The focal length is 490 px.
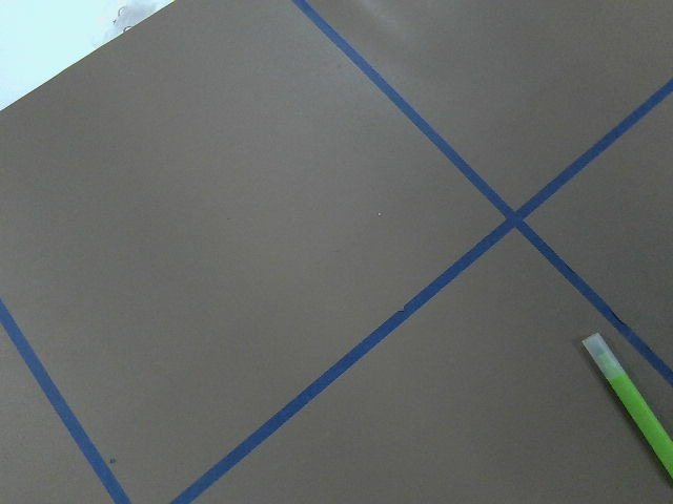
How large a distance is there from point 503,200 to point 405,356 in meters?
0.172

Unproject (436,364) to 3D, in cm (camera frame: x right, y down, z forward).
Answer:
(8.5, 9.4, 41.3)

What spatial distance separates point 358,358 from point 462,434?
0.104 meters

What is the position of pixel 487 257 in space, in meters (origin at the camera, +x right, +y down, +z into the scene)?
(0.135, 0.003, 0.438)

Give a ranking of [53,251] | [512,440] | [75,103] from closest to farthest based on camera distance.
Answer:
[512,440] → [53,251] → [75,103]

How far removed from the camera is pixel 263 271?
1.426 ft

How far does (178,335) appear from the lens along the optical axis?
420mm

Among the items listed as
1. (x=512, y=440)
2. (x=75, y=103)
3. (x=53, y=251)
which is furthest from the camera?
(x=75, y=103)

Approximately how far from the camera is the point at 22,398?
0.406 m

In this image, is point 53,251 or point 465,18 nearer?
point 53,251

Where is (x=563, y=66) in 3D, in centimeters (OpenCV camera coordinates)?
(22.8, -18.9, 49.1)

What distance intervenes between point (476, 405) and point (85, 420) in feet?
1.059

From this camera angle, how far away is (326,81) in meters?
0.487

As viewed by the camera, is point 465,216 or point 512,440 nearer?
point 512,440

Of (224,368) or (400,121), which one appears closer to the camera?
(224,368)

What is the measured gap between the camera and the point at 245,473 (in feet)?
1.281

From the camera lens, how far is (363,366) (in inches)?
16.25

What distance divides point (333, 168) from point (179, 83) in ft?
0.589

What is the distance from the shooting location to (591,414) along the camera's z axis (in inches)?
15.79

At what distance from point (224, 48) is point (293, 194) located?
0.176 metres

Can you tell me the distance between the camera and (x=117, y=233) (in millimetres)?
444

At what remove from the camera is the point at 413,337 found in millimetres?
419

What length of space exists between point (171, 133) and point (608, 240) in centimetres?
41.9
